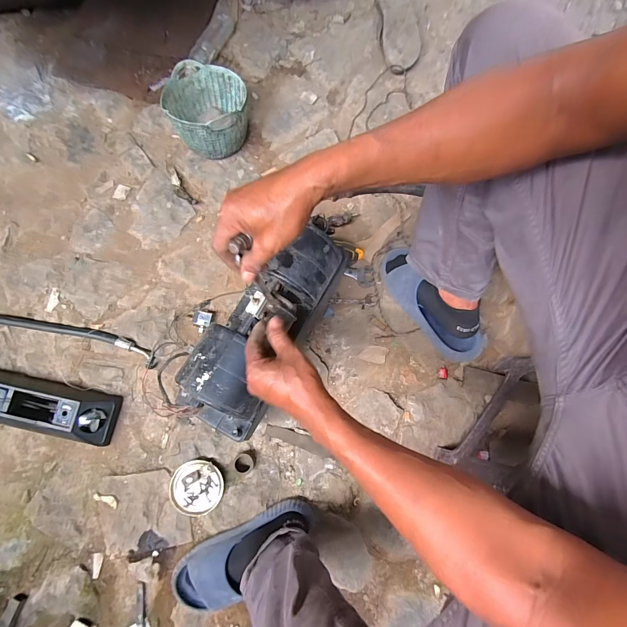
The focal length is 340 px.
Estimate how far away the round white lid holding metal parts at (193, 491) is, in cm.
71.4
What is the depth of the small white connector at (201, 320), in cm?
78.8
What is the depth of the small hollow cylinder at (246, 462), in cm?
72.6
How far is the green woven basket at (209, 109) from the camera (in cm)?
83.8
